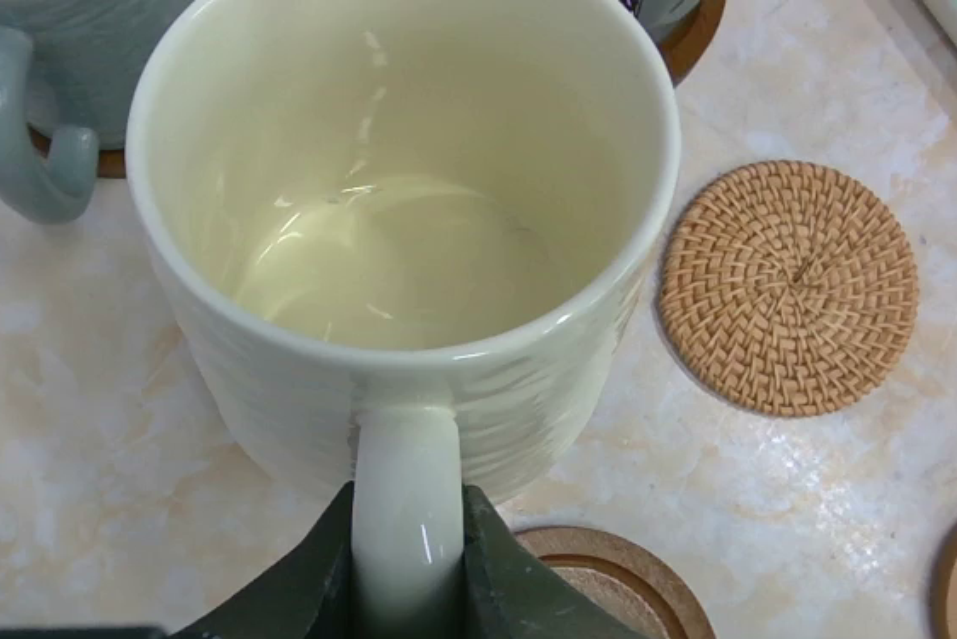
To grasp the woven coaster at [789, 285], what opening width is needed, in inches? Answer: roughly 3.8 in
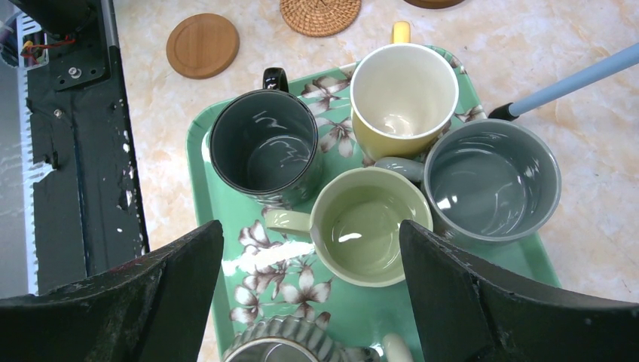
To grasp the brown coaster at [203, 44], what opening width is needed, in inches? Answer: roughly 3.5 in
